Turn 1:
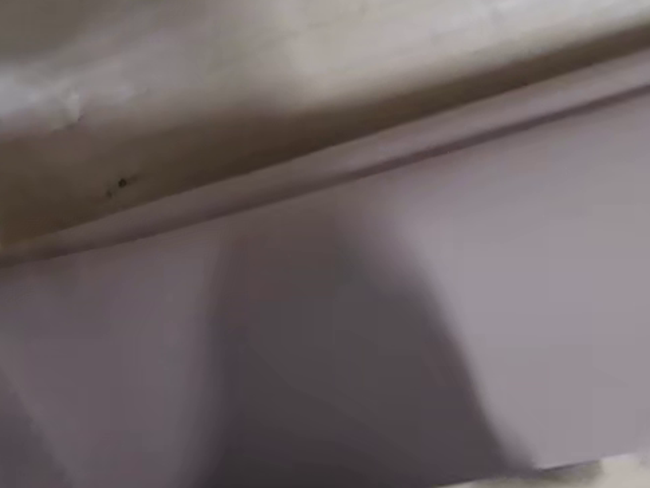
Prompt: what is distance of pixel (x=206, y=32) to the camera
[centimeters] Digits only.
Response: 9.5

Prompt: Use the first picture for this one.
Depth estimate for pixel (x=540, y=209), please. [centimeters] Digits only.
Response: 10.0

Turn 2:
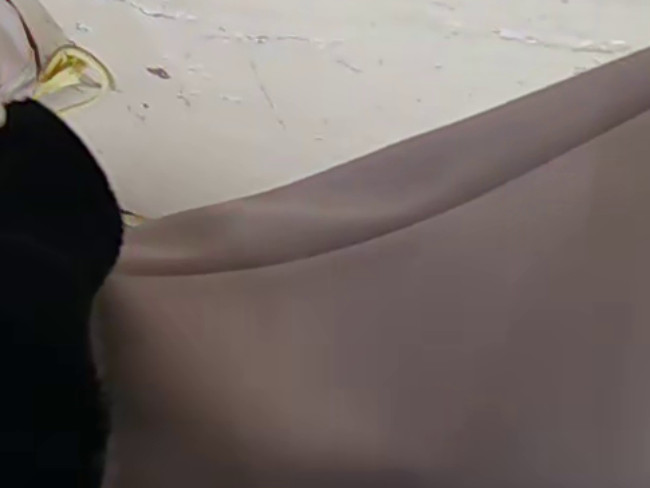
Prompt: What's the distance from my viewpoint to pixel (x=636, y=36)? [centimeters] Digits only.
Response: 23.4

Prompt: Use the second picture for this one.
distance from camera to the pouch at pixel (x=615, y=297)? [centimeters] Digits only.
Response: 10.6

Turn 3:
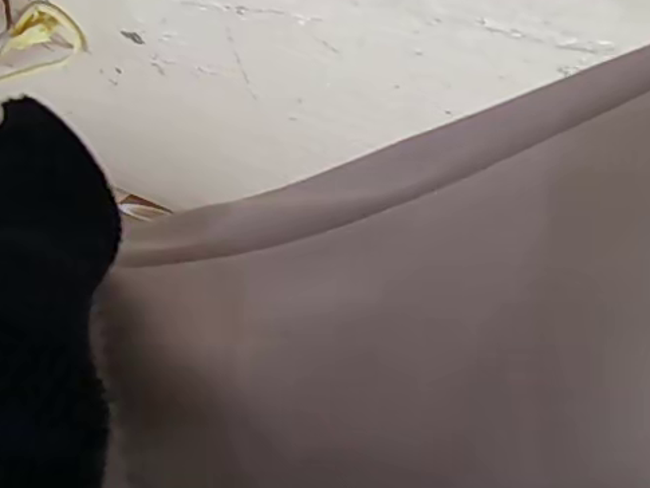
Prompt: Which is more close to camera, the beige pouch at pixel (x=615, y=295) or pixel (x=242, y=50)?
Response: beige pouch at pixel (x=615, y=295)

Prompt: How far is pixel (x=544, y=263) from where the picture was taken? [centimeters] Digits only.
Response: 10.0

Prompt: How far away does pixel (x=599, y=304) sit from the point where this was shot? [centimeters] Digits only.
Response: 10.2

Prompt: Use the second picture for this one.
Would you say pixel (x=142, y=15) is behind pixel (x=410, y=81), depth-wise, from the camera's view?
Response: Yep.

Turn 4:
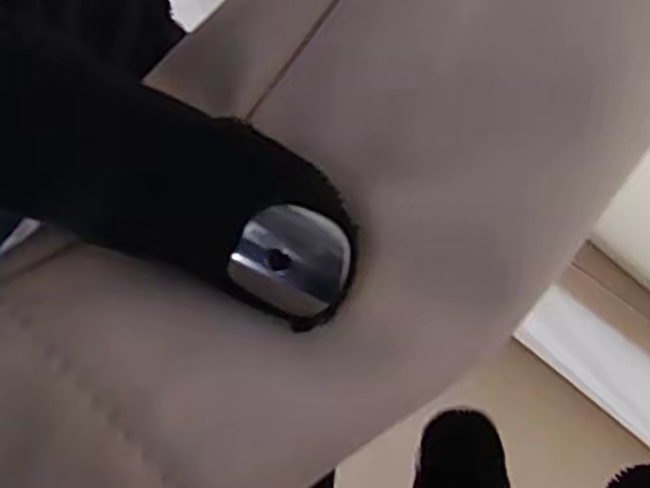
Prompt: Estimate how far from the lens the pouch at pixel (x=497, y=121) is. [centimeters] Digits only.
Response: 11.8

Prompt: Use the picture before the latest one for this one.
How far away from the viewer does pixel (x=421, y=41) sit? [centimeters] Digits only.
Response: 28.1

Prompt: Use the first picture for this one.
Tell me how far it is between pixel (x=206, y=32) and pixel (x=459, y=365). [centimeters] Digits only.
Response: 6.3

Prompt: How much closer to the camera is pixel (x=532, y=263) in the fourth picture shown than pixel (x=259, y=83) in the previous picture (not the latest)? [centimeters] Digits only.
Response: 26.5

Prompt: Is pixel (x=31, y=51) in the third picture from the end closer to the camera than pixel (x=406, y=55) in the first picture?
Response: Nope.

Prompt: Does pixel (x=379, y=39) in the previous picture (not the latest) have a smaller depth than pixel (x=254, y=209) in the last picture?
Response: Nope.

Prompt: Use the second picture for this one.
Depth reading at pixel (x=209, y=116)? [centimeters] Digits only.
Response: 46.0

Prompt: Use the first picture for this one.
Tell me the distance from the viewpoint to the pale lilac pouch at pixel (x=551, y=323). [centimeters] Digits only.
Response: 11.1

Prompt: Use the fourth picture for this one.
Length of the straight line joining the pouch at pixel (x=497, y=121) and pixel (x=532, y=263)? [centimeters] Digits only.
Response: 2.4

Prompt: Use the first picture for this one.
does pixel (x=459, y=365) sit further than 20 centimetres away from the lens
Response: Nope.

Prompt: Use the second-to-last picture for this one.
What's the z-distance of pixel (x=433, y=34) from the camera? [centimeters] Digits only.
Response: 27.4

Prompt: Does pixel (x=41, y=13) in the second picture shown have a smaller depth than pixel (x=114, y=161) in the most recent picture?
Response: Nope.

